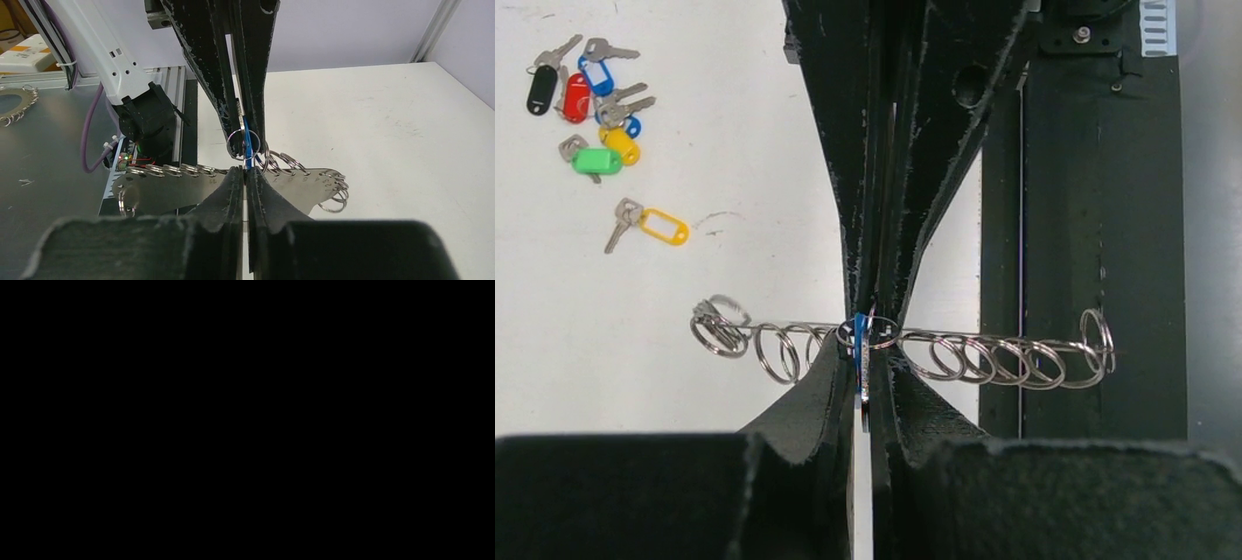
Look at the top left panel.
### Estimate the extra distance from the camera to the spot at (419, 65) compared with the spot at (33, 161). In cm, please. Just the number.
23.6

### How far is the spot at (327, 29) from where the picture was taken? In cm, please. Just the number.
69.2

### Need depth of the spot at (457, 211) from the camera. In cm, please. Just the number.
42.3

### please estimate depth for the spot at (310, 134)
In cm, please. Just the number.
54.9

### Depth reading at the spot at (49, 84)? In cm, please. Just the number.
67.3

